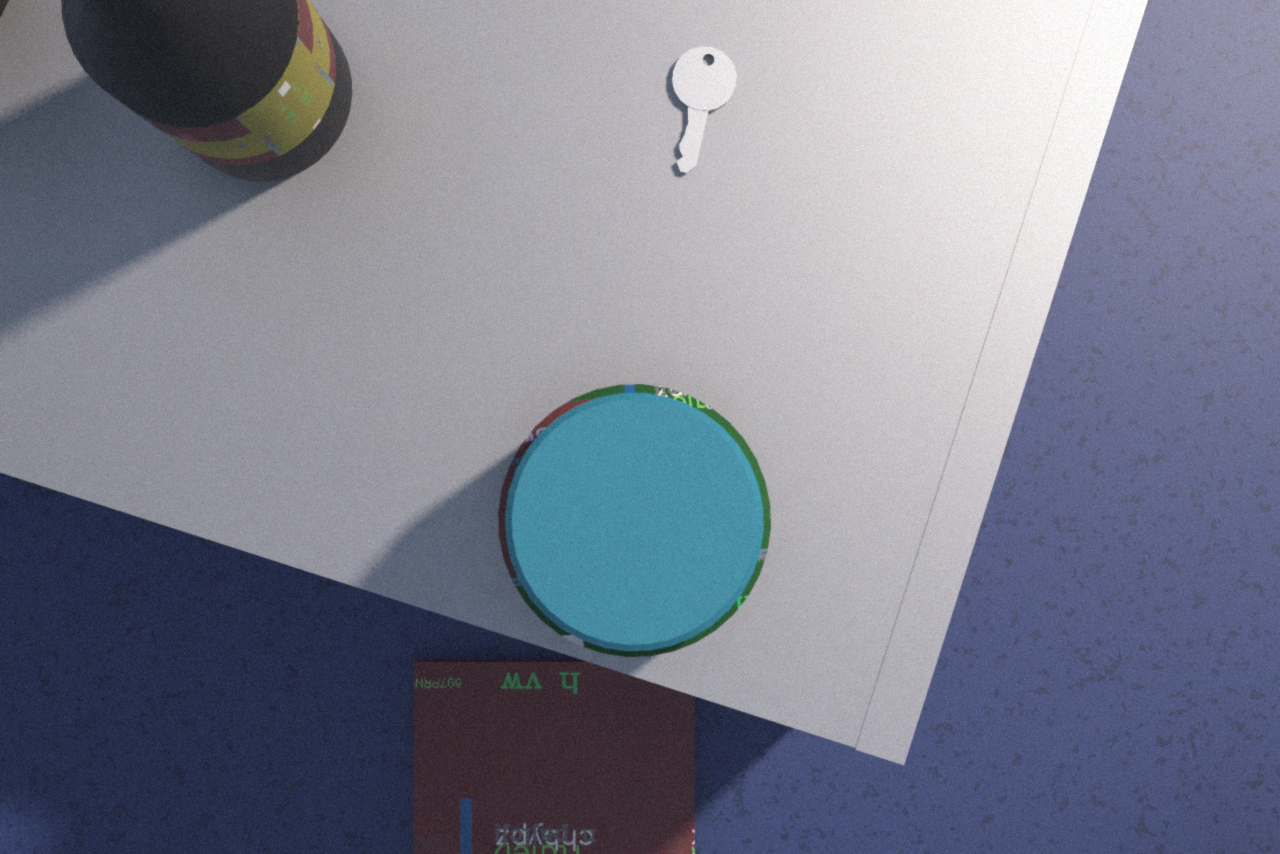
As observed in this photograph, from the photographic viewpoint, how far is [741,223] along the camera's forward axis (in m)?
0.732

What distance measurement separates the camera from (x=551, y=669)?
97.1 cm

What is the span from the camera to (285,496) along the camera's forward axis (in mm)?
730

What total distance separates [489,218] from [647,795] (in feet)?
1.097

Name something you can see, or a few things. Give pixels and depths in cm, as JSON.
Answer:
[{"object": "jar", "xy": [634, 520], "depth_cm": 63.5}]

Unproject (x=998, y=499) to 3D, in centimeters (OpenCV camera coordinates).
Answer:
(15.9, 3.2, 98.6)

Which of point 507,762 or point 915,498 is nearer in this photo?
point 915,498

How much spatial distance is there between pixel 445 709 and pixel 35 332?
0.307m

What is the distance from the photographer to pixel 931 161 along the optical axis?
2.402ft

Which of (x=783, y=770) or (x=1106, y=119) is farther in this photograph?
(x=783, y=770)

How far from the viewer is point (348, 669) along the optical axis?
0.984 m

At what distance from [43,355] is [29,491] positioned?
0.271 m

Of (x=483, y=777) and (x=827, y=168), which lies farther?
(x=483, y=777)

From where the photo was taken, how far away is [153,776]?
98.3cm

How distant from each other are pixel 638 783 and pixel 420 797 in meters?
0.095

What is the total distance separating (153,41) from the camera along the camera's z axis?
1.835ft

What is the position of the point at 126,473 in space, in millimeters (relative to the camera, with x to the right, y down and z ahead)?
(-168, 15, 730)

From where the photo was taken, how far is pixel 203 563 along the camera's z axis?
0.985 metres
